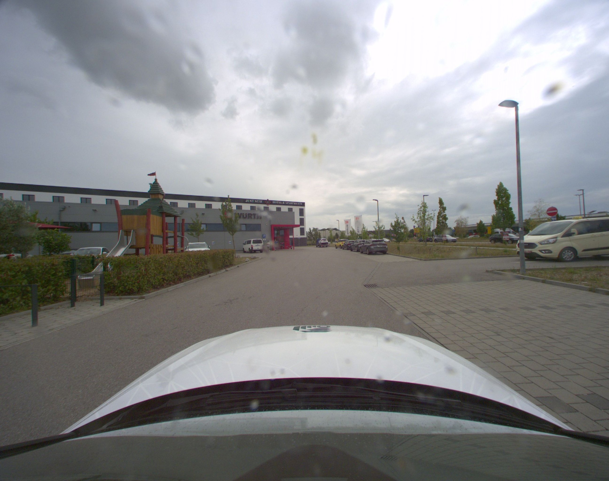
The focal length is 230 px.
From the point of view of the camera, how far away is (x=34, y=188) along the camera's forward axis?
4550 cm

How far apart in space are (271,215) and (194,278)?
30483 millimetres

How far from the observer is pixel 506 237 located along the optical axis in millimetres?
23960

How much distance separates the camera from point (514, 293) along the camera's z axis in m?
5.64

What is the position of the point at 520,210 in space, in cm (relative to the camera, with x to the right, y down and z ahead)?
(743, -100, 800)

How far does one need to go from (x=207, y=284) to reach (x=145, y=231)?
517 cm

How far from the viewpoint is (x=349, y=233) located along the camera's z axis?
5630cm

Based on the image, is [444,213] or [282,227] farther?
[282,227]

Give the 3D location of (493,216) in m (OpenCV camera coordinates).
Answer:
(19.98, -2.41, 24.61)

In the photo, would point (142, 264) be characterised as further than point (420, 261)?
No

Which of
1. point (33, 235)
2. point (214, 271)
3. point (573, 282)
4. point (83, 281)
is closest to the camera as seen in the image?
point (33, 235)

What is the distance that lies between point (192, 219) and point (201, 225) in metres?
1.29

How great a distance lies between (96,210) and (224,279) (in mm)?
29554

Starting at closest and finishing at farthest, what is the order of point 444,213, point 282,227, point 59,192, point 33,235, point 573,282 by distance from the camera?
point 33,235 → point 573,282 → point 444,213 → point 282,227 → point 59,192

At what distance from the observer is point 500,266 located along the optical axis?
987 centimetres

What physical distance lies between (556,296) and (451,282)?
2346mm

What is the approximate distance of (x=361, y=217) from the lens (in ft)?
161

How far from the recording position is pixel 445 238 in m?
34.8

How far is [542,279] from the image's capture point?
6.75 metres

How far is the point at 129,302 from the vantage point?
234 inches

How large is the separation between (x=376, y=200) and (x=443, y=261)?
46.7 feet

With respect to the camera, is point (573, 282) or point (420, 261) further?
point (420, 261)

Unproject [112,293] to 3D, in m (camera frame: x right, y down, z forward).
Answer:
(-5.73, 1.57, 6.65)
